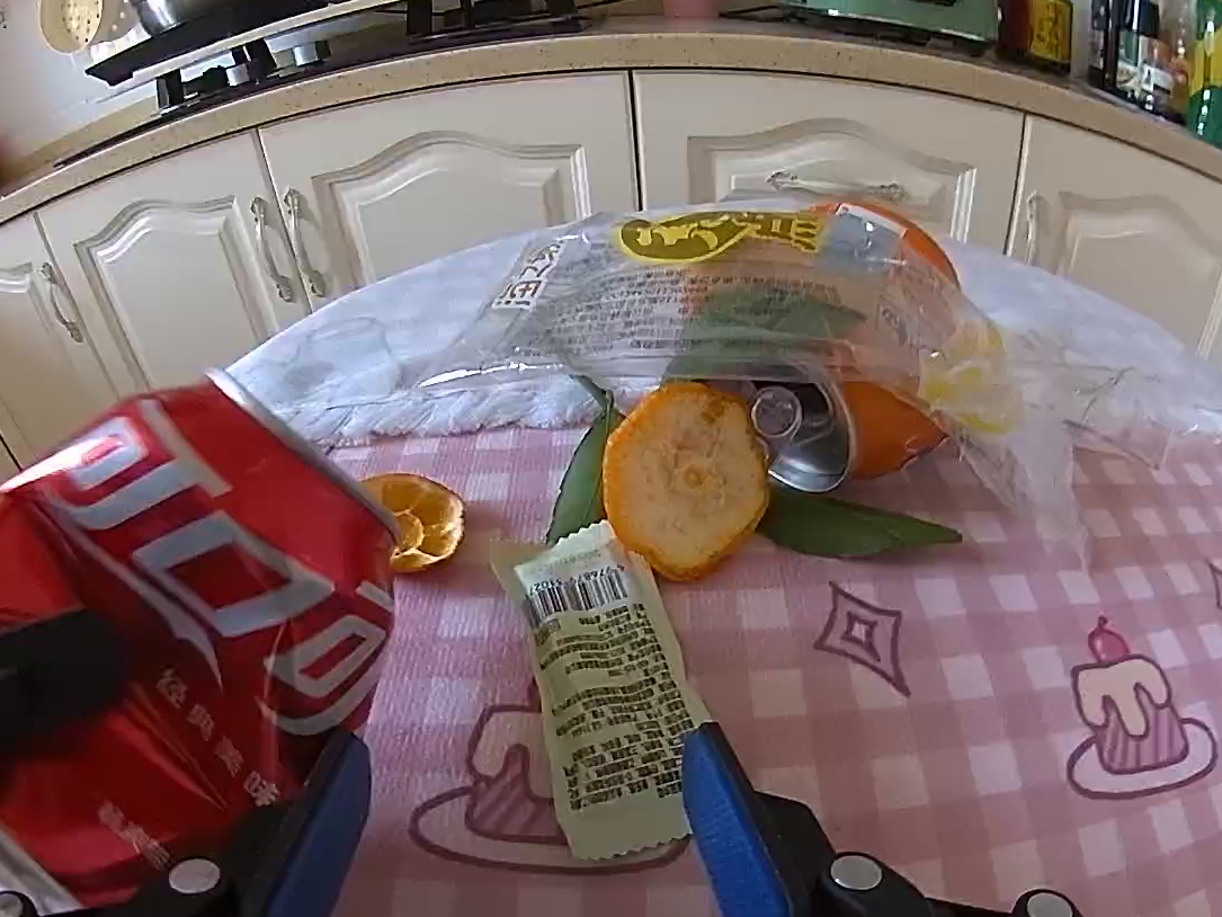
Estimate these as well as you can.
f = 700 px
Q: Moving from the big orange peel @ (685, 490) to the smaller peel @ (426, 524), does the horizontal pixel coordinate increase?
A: No.
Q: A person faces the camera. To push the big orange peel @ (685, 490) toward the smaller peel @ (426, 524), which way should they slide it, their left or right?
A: Right.
